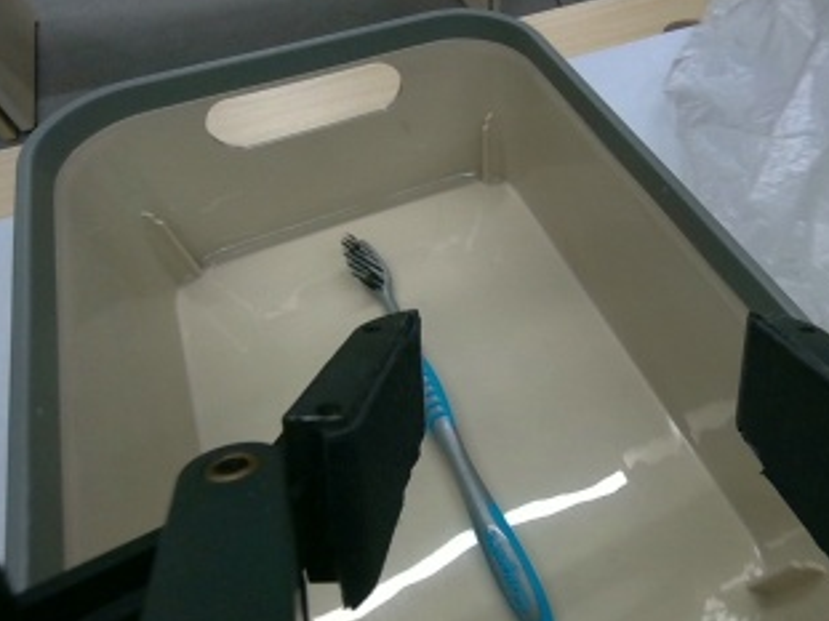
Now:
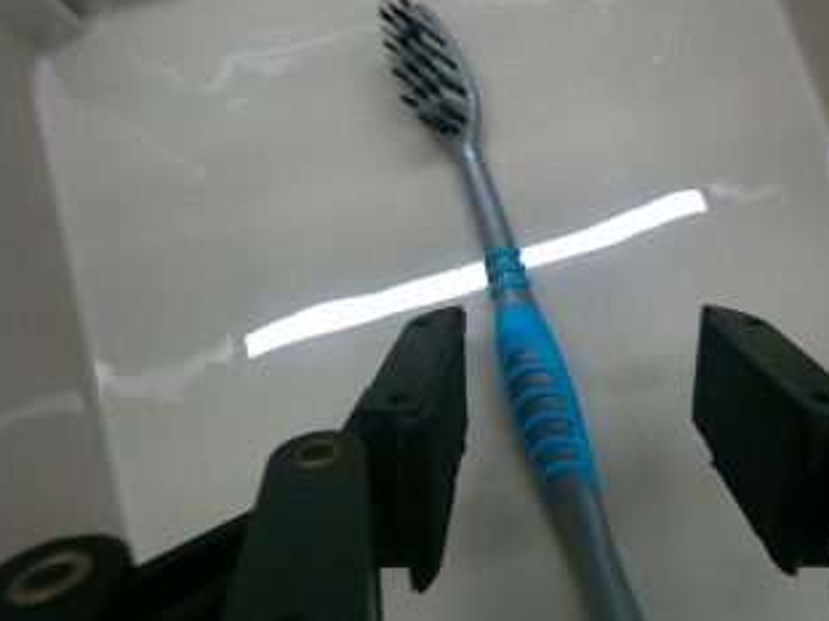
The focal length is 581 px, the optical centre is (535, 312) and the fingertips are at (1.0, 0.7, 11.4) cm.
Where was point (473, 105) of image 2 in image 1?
[386, 274]
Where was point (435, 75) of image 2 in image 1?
[366, 263]
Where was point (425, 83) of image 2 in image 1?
[362, 267]
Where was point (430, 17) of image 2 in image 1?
[366, 243]
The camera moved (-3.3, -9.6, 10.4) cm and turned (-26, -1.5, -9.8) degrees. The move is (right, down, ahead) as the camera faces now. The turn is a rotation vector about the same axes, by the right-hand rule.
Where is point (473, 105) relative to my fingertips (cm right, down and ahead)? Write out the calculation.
Match in image 1: (386, 274)
Lens distortion: small
Without the rotation = (386, 274) rotated by (26, 1.5, 9.8) degrees = (415, -47)
Parallax in y = -47 - 105 = -152 px
Pixels from centre = -47 - 312 = -359 px
Depth = (focal length * move down - pixels from centre * move ahead) / parallax = (581 * (-9.6) - (-359) * 10.4) / (-152) = (-5577.6 - (-3733.6)) / (-152) = -1844 / (-152) = 12.1 cm
Right of the camera = (x - centre x) * depth / focal length = (473 - 535) * 12.1 / 581 = -1.3 cm
Down from the camera = (y - centre y) * depth / focal length = (105 - 312) * 12.1 / 581 = -4.3 cm
Offset = (right, down, depth) - fingertips = (-1.3, -4.3, 12.1) - (1.0, 0.7, 11.4) = (-2.3, -5.0, 0.7) cm
Would closing now pinch that exact spot? no
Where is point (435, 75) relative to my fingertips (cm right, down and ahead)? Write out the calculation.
Match in image 1: (366, 263)
Lens distortion: small
Without the rotation = (366, 263) rotated by (26, 1.5, 9.8) degrees = (393, -66)
Parallax in y = -66 - 75 = -141 px
Pixels from centre = -66 - 312 = -378 px
Depth = (focal length * move down - pixels from centre * move ahead) / parallax = (581 * (-9.6) - (-378) * 10.4) / (-141) = (-5577.6 - (-3931.2)) / (-141) = -1646.4 / (-141) = 11.7 cm
Right of the camera = (x - centre x) * depth / focal length = (435 - 535) * 11.7 / 581 = -2.0 cm
Down from the camera = (y - centre y) * depth / focal length = (75 - 312) * 11.7 / 581 = -4.8 cm
Offset = (right, down, depth) - fingertips = (-2.0, -4.8, 11.7) - (1.0, 0.7, 11.4) = (-3.0, -5.5, 0.3) cm
Would closing now pinch that exact spot? no
